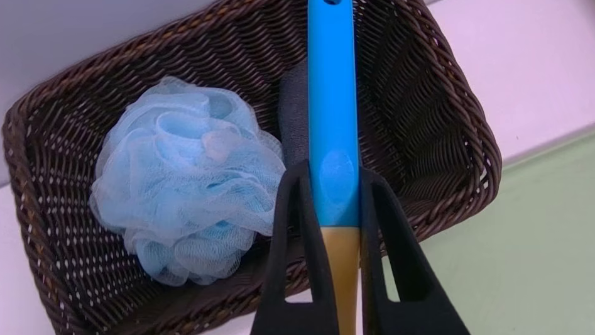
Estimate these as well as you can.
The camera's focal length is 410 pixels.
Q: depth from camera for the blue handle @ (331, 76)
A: 11.5 centimetres
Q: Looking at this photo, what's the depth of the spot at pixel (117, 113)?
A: 32.8 centimetres
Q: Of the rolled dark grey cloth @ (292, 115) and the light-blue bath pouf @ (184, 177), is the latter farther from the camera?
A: no
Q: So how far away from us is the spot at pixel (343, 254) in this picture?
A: 10.4 centimetres
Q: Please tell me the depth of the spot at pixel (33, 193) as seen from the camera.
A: 27.3 centimetres
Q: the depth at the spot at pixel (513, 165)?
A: 33.0 centimetres
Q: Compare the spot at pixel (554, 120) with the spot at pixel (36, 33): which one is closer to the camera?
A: the spot at pixel (36, 33)
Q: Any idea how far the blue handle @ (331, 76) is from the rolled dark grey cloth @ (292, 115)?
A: 19.7 centimetres
